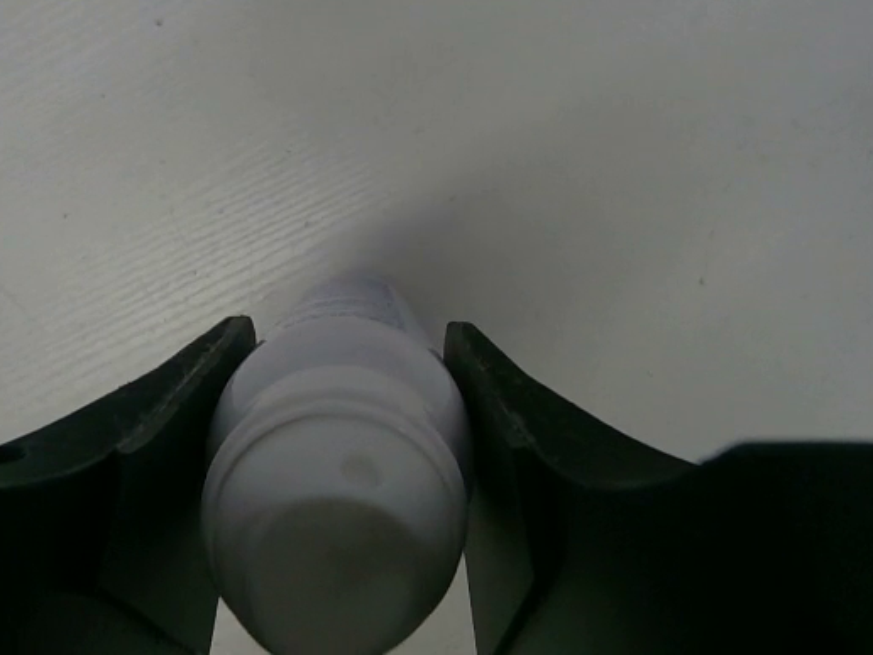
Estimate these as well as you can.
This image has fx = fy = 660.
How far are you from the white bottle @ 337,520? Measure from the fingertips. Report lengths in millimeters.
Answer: ~72 mm.
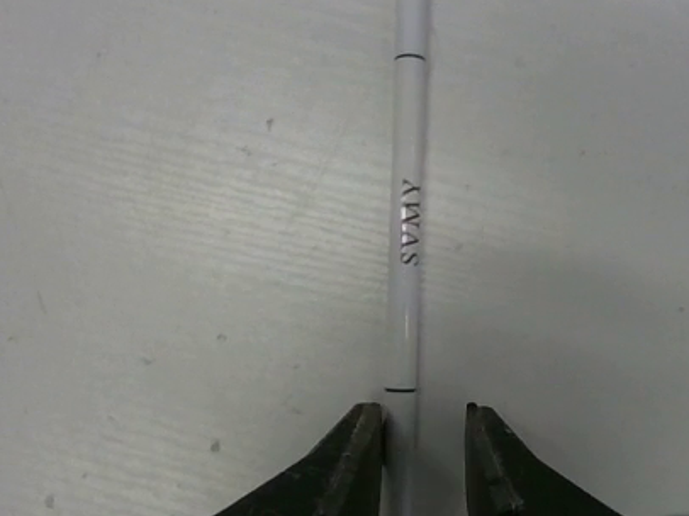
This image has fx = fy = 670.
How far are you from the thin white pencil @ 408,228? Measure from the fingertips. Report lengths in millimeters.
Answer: ~43 mm.
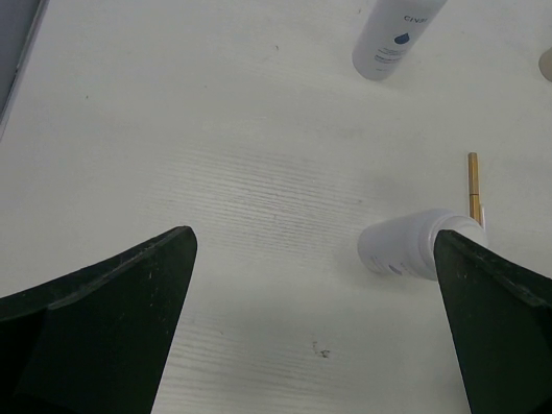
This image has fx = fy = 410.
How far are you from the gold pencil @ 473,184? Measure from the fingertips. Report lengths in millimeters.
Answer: ~267 mm.
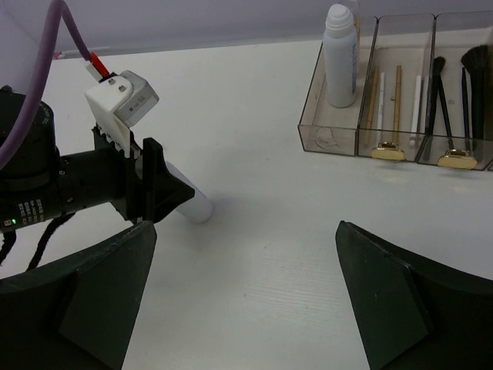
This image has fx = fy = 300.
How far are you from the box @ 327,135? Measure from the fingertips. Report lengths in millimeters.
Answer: ~304 mm.
